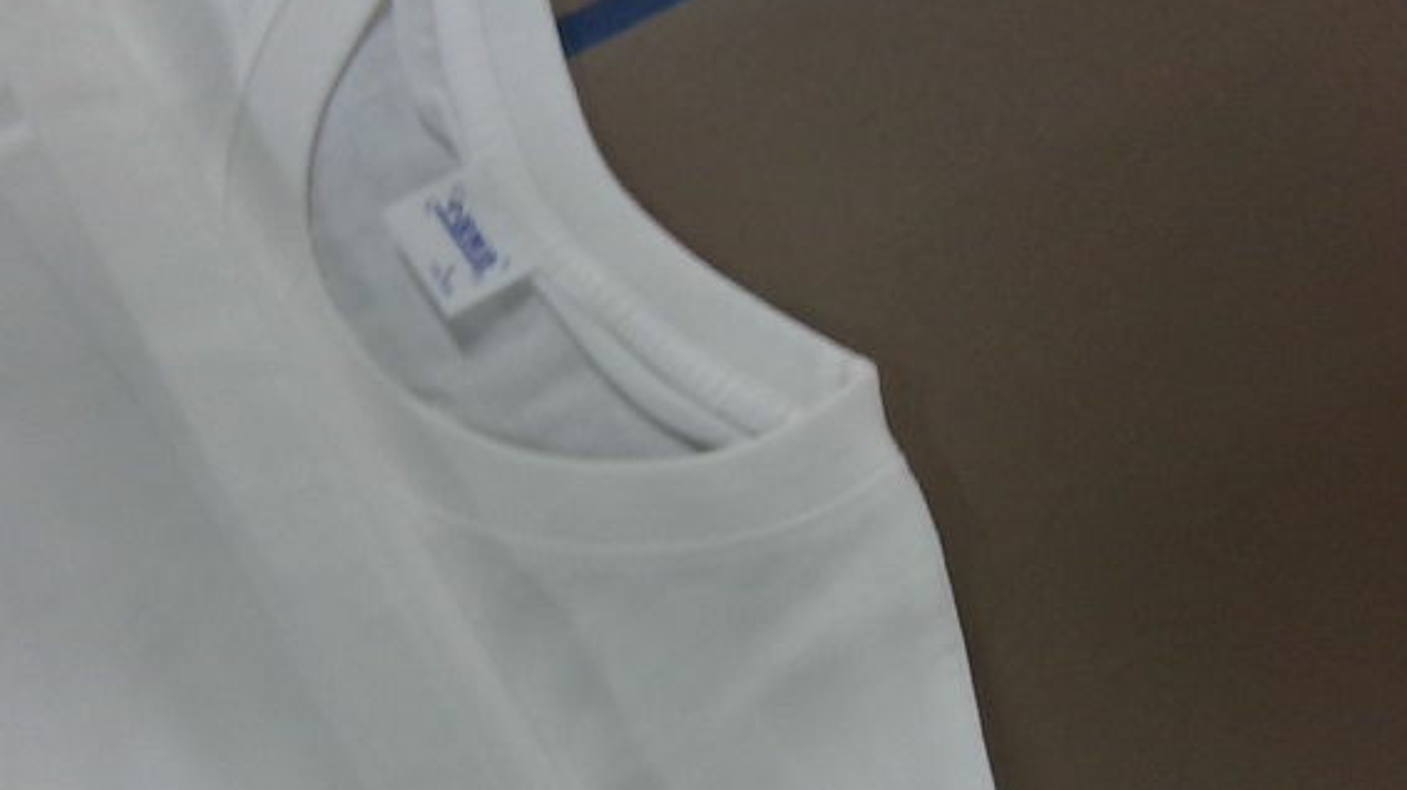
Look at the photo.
### the small label, width
(in metres) Round it.
0.02

### Distance of the small label from the lens, in metres? Round it.
0.27

